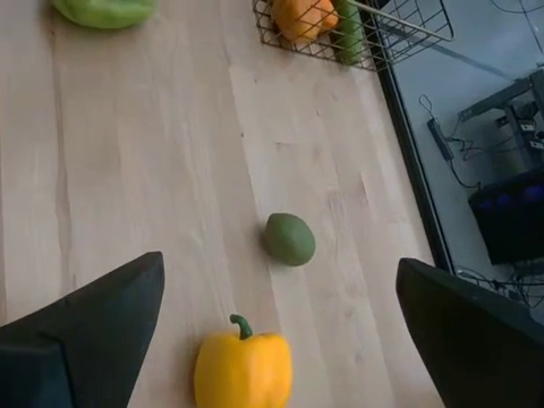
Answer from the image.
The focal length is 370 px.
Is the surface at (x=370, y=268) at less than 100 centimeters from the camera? Yep.
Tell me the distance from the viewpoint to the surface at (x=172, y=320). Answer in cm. It's roughly 32 centimeters from the lens.
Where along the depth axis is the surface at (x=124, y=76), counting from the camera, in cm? Depth: 36 centimeters.
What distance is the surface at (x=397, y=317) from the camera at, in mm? The surface at (x=397, y=317) sits about 484 millimeters away.
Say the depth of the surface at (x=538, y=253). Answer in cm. The depth is 219 centimeters.
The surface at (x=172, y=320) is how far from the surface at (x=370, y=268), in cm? The distance is about 27 centimeters.
